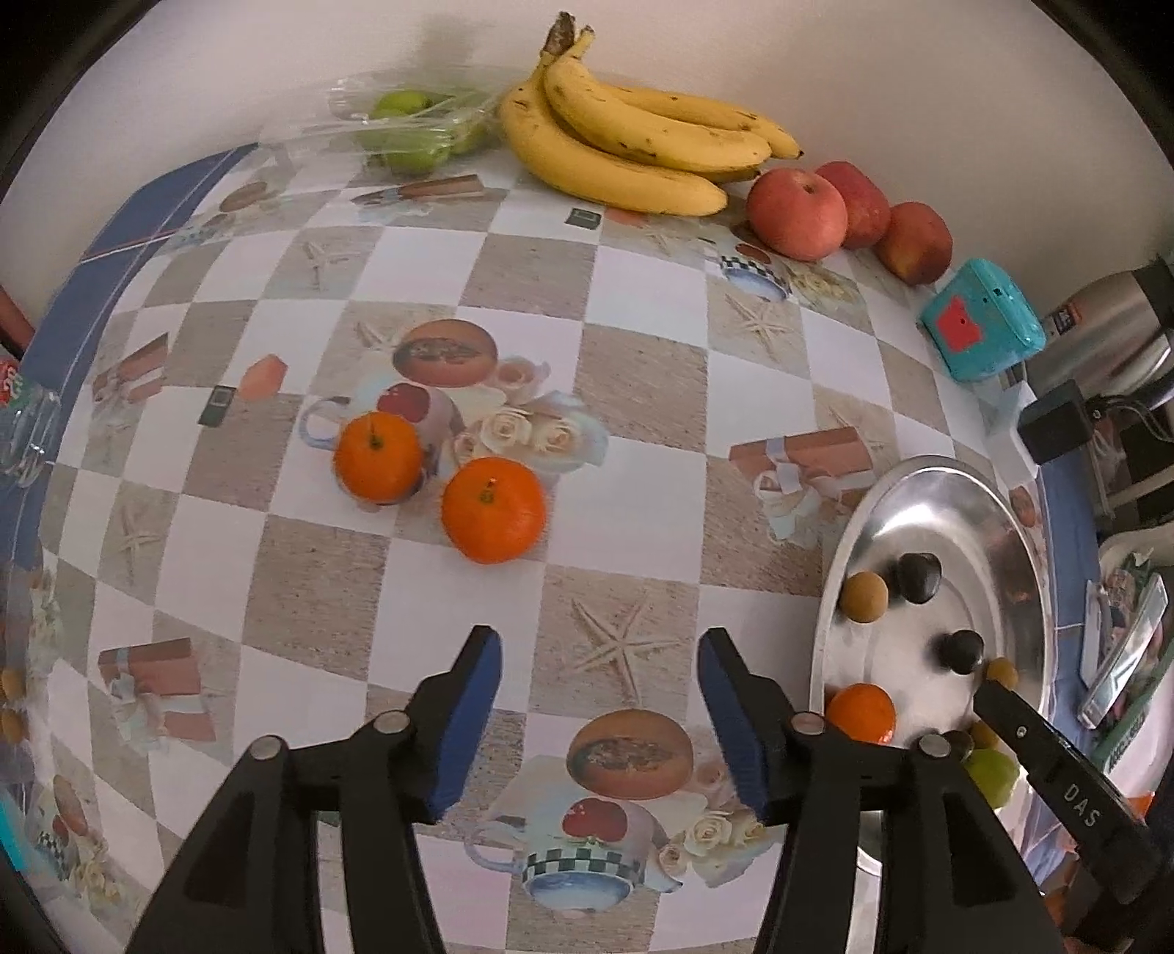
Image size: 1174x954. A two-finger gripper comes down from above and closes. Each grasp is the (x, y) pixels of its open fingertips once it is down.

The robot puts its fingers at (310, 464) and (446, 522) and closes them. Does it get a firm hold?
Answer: No

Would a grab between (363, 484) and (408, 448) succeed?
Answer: No

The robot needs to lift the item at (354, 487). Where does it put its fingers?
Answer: [[334, 509], [439, 425]]

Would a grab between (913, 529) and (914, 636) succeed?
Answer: Yes

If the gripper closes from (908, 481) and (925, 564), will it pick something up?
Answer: No

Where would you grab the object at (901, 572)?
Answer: [[900, 535], [914, 624]]

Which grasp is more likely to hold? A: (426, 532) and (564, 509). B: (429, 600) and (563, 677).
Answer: A

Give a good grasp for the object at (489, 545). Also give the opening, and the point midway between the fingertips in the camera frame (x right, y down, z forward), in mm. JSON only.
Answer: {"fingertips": [[421, 535], [568, 503]], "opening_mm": 61, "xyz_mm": [-40, 1, 178]}

